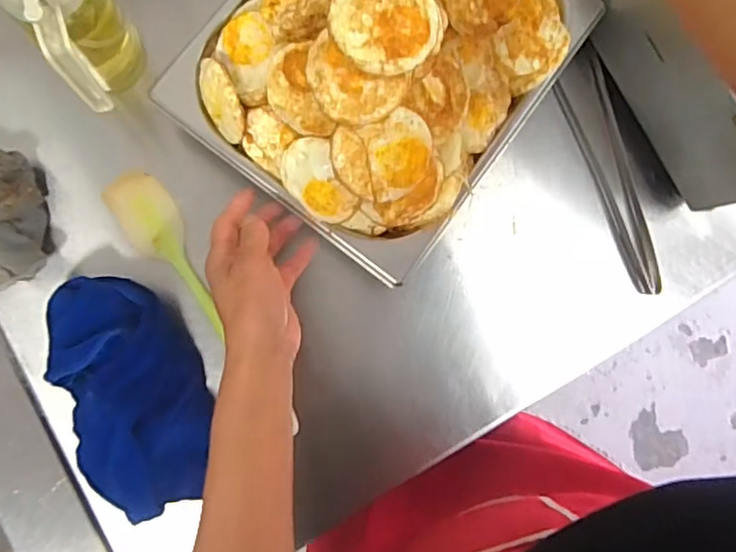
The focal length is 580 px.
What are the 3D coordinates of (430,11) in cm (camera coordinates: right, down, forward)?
(4.1, -17.5, 37.2)

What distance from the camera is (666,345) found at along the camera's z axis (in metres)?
1.32

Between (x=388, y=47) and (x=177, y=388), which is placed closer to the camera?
(x=388, y=47)

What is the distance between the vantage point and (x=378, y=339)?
54.3 centimetres

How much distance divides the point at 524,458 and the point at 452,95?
36.2cm

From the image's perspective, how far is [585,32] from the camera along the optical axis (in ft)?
1.66

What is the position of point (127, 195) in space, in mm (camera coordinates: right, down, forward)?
(-209, -71, 498)

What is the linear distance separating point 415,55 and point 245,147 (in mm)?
161

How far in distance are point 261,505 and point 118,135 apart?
0.39 m

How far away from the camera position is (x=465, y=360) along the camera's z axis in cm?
54.8

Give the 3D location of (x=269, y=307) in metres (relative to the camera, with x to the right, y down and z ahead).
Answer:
(-0.065, 0.020, 0.390)

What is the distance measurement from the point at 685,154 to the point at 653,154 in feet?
0.11

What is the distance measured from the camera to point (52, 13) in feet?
1.21

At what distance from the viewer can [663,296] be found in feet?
1.83

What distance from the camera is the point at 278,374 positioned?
1.273 feet

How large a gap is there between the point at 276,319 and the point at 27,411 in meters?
0.26

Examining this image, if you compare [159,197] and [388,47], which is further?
[159,197]

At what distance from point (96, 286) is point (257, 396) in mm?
177

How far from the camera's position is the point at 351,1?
363 mm

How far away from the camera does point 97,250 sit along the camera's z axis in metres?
0.54

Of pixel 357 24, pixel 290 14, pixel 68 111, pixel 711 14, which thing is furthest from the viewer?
pixel 68 111

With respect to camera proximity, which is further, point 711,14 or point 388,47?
point 388,47

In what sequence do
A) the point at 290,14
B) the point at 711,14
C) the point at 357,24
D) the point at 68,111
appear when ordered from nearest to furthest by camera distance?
1. the point at 711,14
2. the point at 357,24
3. the point at 290,14
4. the point at 68,111
